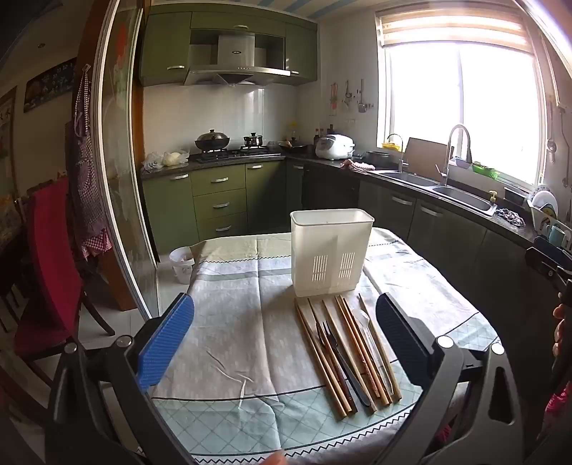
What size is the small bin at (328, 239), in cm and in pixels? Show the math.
Physical size ~ 16.3 cm
Opposite edges: (331, 209), (333, 292)
Apparent size = sqrt((333 - 331)**2 + (292 - 209)**2) = 83 px
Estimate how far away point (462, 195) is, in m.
1.002
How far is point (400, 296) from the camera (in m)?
0.405
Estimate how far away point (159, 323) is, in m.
0.081
